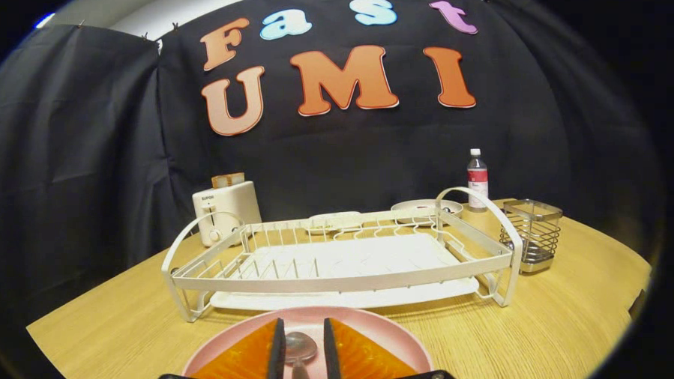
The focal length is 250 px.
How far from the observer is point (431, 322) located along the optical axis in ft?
0.656

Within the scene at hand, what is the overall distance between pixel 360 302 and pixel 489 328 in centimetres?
14.8

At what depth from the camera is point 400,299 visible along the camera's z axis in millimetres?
235

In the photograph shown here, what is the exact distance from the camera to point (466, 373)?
4.63 inches

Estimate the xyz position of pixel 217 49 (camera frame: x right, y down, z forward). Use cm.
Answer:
(-47.9, -74.0, 82.3)

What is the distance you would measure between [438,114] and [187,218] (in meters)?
1.087

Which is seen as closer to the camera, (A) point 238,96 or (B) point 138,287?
(B) point 138,287

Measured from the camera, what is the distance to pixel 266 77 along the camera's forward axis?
0.824 m

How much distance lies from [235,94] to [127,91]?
52.5 centimetres

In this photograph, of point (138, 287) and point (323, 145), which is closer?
point (138, 287)

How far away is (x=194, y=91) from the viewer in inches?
33.81

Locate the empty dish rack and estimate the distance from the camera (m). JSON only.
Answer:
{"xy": [339, 283], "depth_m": 0.210}

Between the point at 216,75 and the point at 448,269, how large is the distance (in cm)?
108.6

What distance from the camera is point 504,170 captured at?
2.516ft

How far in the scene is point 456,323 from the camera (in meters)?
0.189

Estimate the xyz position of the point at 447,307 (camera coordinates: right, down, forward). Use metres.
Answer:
(0.128, 0.140, 0.220)

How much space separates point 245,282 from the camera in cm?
21.6

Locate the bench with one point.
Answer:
(564, 331)

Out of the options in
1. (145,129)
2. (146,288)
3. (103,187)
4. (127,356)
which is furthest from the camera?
(145,129)
